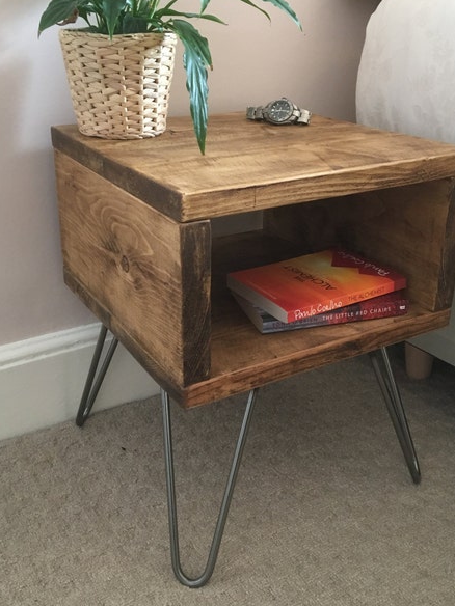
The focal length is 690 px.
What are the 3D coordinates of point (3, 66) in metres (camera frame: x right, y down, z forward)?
(-0.31, -0.33, 0.94)

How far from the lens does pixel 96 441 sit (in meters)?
1.10

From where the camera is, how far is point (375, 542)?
35.3 inches

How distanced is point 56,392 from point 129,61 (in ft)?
1.87

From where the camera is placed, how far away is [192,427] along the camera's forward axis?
113 centimetres

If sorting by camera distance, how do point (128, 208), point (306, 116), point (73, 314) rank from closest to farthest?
point (128, 208), point (306, 116), point (73, 314)

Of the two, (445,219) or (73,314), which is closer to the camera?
(445,219)

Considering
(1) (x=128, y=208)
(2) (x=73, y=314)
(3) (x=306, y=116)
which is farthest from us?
(2) (x=73, y=314)

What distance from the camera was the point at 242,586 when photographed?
2.72 feet

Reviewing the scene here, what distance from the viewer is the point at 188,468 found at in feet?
3.39

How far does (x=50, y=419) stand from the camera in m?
1.13

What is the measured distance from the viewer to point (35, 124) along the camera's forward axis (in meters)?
0.98

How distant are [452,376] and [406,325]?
477 millimetres

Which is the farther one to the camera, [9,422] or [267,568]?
[9,422]

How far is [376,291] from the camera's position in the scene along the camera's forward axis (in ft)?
2.83

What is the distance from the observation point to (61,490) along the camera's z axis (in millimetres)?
989

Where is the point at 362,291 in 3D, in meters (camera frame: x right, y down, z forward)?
(0.17, -0.02, 0.85)

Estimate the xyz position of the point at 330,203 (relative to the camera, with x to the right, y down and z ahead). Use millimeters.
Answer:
(155, -149, 1027)

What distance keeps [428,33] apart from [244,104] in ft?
1.08

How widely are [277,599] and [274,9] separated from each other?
89cm

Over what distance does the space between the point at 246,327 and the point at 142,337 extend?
0.14 m

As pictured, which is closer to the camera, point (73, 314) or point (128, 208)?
point (128, 208)

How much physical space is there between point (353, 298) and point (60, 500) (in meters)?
0.49
